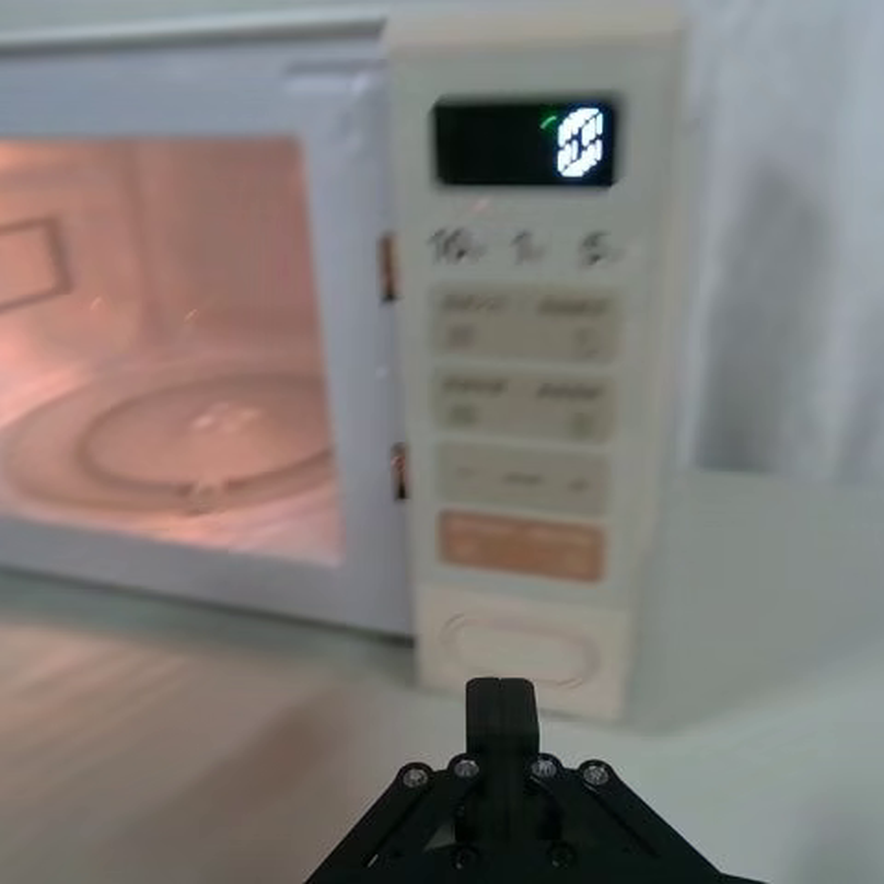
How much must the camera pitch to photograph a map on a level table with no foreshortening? 64°
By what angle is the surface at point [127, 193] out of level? 87°
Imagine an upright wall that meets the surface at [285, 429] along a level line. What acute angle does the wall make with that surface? 88°
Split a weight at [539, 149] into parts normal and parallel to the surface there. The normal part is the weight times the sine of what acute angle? 1°
